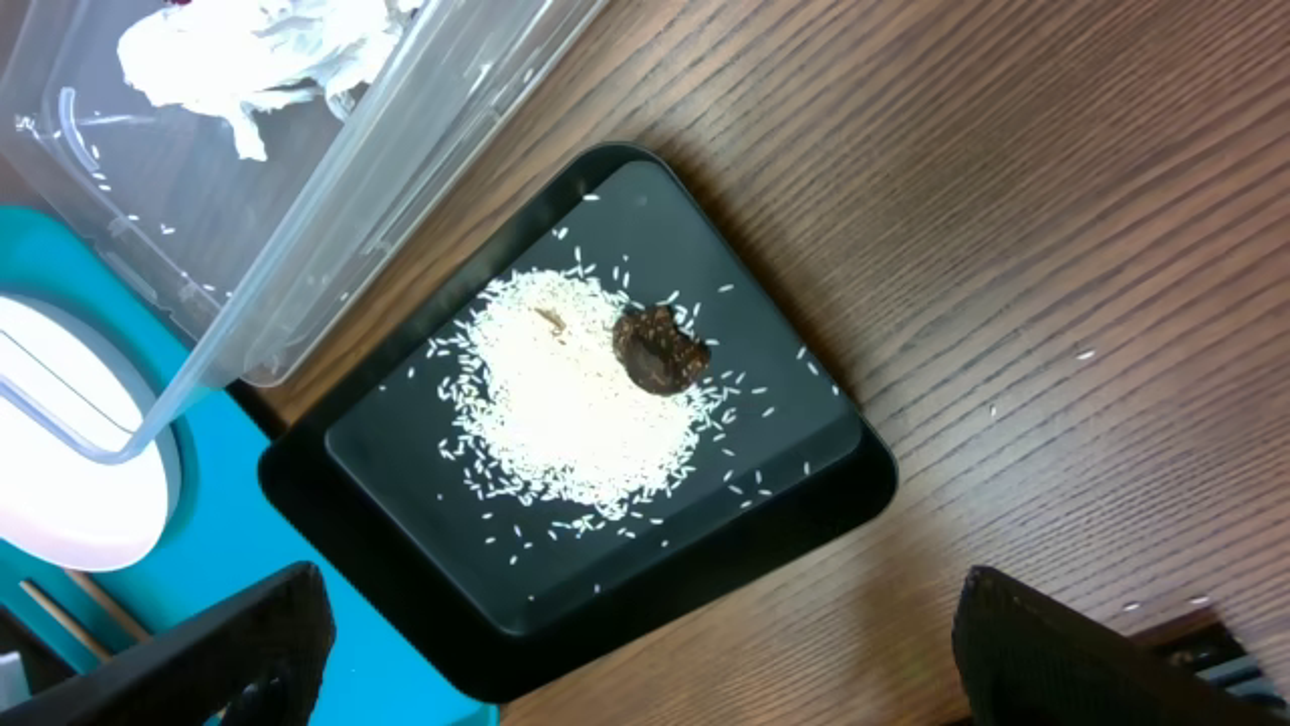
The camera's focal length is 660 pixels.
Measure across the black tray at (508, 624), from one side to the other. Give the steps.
Actual span ≈ 19.8 cm
Edge pixels: (434, 296), (709, 599)
Span in pixels = √((709 − 434)² + (599 − 296)²) = 409 px
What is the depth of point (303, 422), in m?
0.348
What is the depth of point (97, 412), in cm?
36.5
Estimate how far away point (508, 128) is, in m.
0.281
